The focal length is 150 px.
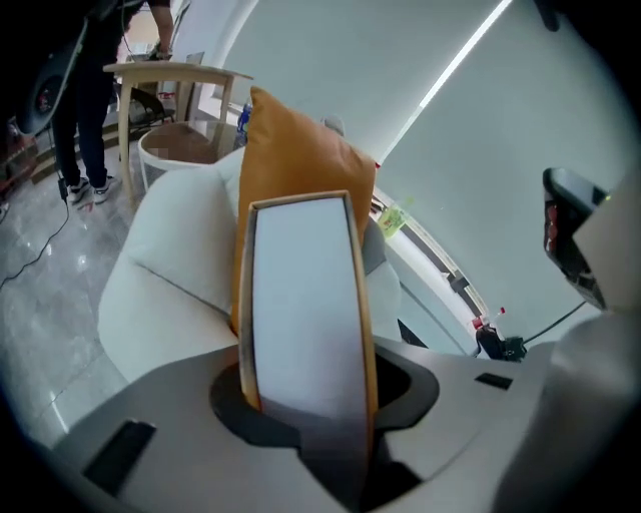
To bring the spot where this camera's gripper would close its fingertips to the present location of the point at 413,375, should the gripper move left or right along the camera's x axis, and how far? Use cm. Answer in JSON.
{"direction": "right", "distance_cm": 4.0}

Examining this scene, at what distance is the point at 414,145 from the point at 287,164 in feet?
2.345

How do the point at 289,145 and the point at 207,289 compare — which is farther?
the point at 207,289

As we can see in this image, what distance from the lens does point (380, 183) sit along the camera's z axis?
72.5 centimetres

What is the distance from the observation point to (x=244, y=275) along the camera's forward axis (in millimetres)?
69

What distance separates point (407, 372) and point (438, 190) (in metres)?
0.836

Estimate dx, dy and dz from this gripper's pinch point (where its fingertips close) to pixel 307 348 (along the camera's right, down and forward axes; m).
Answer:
(-0.014, -0.014, -0.050)

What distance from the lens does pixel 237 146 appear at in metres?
0.559

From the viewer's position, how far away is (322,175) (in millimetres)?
266

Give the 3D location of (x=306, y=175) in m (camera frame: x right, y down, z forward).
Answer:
(-0.028, -0.144, 0.249)

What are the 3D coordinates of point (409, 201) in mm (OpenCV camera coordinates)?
(361, -232, 565)

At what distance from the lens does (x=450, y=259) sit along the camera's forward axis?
0.675 metres

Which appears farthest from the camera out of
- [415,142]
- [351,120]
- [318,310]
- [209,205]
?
[351,120]

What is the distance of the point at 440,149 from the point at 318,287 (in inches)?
34.67

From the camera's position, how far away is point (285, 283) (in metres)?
0.067

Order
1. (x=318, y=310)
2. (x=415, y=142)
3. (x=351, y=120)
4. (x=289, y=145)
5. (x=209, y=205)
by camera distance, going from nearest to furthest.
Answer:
(x=318, y=310), (x=289, y=145), (x=209, y=205), (x=415, y=142), (x=351, y=120)

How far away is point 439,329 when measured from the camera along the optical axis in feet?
2.212

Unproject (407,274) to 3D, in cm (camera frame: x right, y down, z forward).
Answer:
(39.5, 8.0, 65.5)

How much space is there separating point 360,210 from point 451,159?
24.44 inches

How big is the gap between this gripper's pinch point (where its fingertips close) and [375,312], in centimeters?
48.1

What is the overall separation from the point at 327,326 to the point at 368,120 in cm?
96.1

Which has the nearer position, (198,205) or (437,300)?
(198,205)

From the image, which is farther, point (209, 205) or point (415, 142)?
point (415, 142)

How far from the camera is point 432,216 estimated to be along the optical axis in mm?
656

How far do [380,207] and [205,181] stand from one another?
78.2cm

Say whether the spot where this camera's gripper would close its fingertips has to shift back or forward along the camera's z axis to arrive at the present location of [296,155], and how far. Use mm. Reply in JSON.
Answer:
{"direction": "forward", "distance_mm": 119}

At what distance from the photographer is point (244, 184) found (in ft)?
0.760
